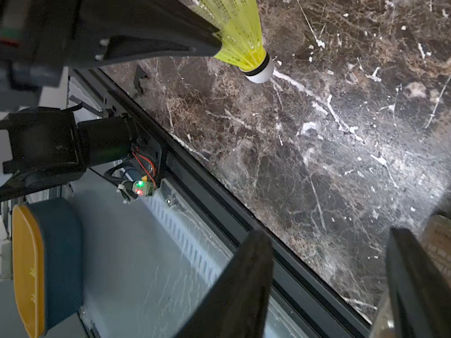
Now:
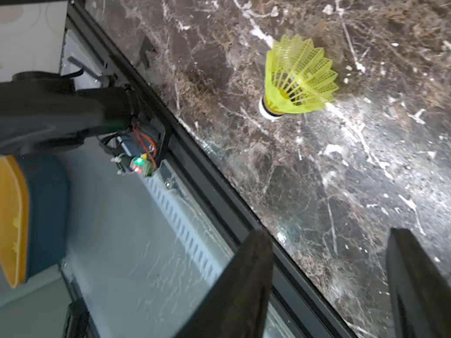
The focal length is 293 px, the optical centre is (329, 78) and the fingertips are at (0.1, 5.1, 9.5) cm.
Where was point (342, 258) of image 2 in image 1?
[331, 232]
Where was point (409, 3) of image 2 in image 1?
out of view
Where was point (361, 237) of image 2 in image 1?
[344, 206]
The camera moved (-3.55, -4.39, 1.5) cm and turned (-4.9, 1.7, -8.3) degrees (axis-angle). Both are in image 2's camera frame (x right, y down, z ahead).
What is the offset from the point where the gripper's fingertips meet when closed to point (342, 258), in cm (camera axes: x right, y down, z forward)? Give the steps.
In image 1: (331, 232)
Lens distortion: small
With the camera's turn undone = (331, 232) rotated by (4.9, -1.7, 8.3) degrees = (303, 200)
Parallax in y = 200 - 258 = -58 px
Pixels from centre = 200 - 78 = 122 px
Depth = (focal length * move down - pixels from centre * move ahead) / parallax = (293 * (-4.39) - 122 * 1.5) / (-58) = (-1286.27 - 183) / (-58) = -1469.27 / (-58) = 25.3 cm
Right of the camera ~ 1.2 cm
Down from the camera ~ 14.6 cm
Offset = (right, down, depth) - fingertips = (1.2, 14.6, 25.3) - (0.1, 5.1, 9.5) = (1.1, 9.5, 15.8) cm
Would the fingertips close on that exact spot? no
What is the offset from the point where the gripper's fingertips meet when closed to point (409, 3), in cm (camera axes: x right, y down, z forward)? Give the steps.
In image 1: out of view, so can't triangulate
Depth ~ 21.8 cm
Right of the camera ~ 6.0 cm
Down from the camera ~ -5.2 cm
Offset = (right, down, depth) - fingertips = (6.0, -5.2, 21.8) - (0.1, 5.1, 9.5) = (5.9, -10.3, 12.3) cm
Would the fingertips close on that exact spot? no
